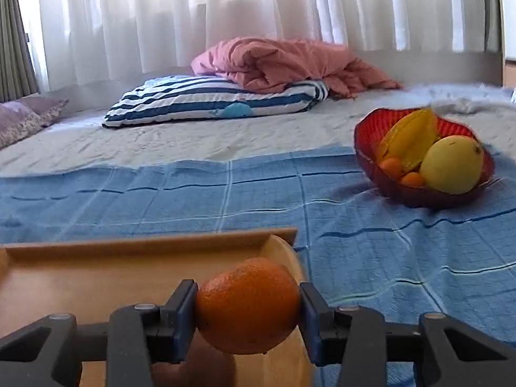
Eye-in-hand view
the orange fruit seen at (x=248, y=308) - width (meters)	0.034
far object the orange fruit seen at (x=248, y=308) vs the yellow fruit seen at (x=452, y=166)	yellow fruit
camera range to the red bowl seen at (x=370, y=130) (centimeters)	57.8
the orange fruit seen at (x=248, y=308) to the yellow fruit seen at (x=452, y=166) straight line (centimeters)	42.6
